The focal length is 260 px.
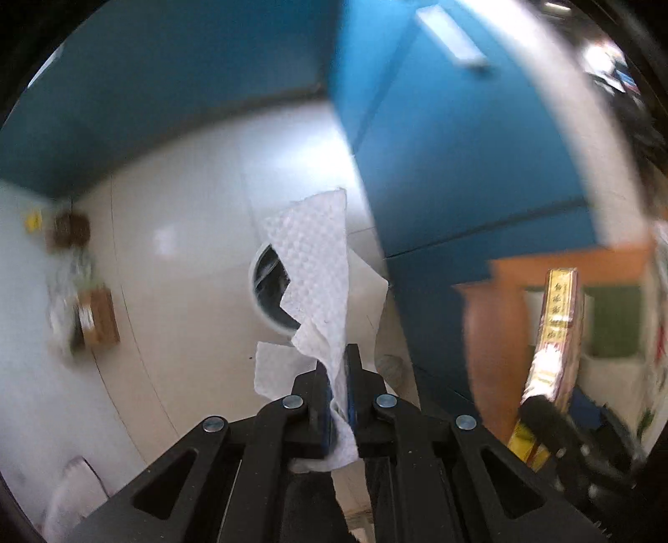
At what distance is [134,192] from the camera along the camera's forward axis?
2.328 ft

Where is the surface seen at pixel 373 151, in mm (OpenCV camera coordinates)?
(109, -354, 617)

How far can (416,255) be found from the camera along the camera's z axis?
567 millimetres

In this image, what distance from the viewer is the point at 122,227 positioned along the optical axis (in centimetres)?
70.4

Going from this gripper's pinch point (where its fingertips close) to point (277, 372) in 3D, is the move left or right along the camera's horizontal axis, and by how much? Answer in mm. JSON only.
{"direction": "left", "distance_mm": 34}

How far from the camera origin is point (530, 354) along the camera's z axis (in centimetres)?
22.6

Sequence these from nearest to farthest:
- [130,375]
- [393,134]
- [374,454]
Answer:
[374,454] < [393,134] < [130,375]

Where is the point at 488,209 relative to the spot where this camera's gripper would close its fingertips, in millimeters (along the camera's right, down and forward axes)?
(211, -133, 156)

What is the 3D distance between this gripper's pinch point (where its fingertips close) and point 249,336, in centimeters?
71.4

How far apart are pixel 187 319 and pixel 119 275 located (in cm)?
35.6

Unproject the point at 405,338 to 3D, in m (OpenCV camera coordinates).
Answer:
(0.236, 0.182, 0.792)

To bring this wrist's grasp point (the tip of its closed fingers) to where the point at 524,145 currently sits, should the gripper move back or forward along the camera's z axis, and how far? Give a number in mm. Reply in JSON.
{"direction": "forward", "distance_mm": 55}

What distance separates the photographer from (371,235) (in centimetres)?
82.4

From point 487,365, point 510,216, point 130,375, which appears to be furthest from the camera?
point 130,375

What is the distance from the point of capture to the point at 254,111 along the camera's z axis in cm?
75.0

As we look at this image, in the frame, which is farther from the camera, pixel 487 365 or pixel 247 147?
pixel 247 147

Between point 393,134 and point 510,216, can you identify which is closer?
point 510,216

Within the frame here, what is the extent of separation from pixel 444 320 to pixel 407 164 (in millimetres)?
338

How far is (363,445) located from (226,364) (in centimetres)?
82.2

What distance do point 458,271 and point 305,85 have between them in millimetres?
782

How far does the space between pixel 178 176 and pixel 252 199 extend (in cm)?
31.8

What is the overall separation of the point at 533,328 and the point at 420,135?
0.363m

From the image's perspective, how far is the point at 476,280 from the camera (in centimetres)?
35.9

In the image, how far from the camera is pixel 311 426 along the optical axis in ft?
0.234

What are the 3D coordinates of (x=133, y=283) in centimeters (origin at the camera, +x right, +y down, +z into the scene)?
(-72.8, 0.5, 71.4)

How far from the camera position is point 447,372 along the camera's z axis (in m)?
0.535

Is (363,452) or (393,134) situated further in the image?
(393,134)
